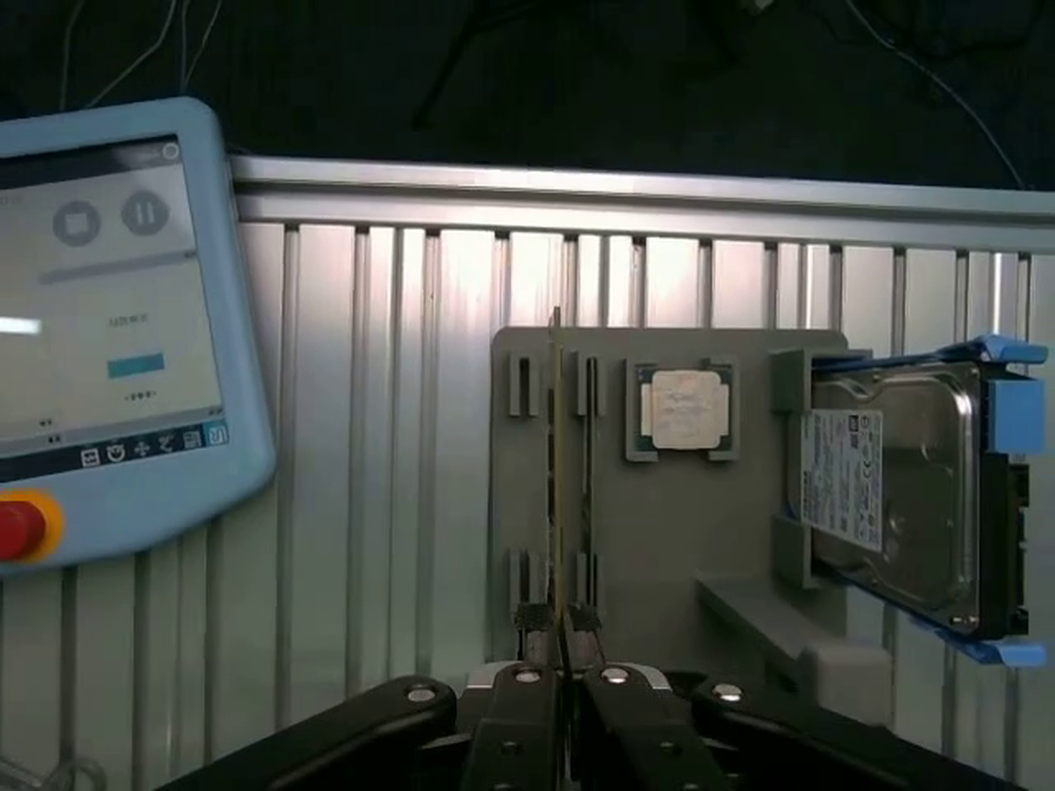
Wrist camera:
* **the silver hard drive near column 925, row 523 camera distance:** 24.9 centimetres
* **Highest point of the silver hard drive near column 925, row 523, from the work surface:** 15.7 centimetres
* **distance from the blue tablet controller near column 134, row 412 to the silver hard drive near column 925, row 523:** 36.7 centimetres
